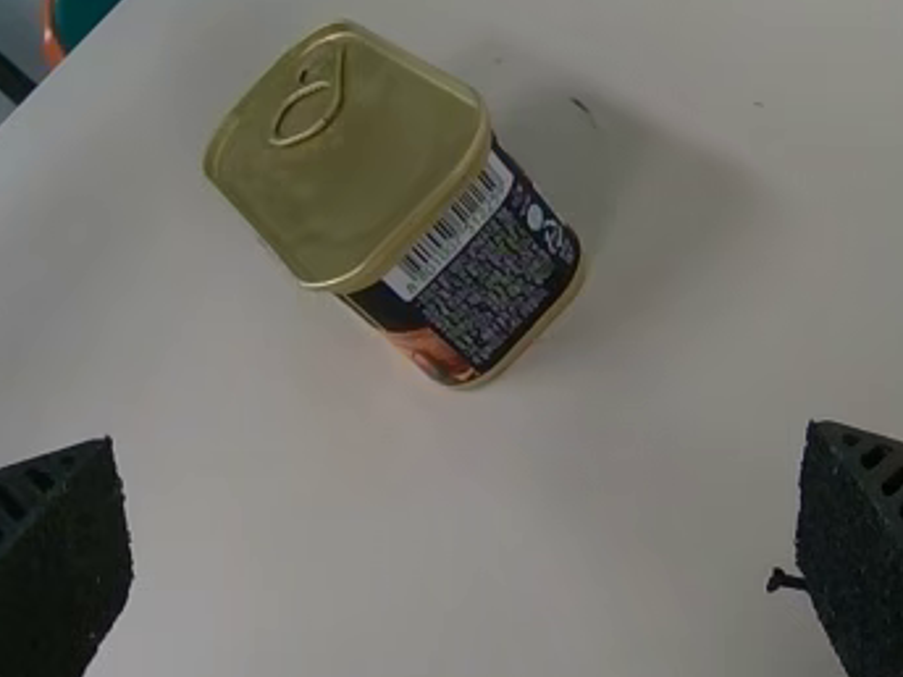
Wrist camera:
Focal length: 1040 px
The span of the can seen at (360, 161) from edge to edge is 5.1cm.
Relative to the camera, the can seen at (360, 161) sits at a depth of 23.9cm.
